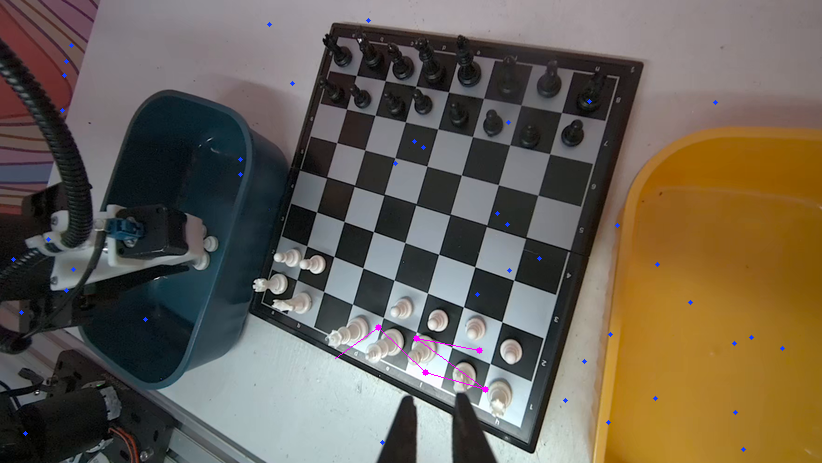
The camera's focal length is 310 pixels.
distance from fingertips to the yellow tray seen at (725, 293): 24 centimetres
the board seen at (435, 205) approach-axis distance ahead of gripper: 19 centimetres
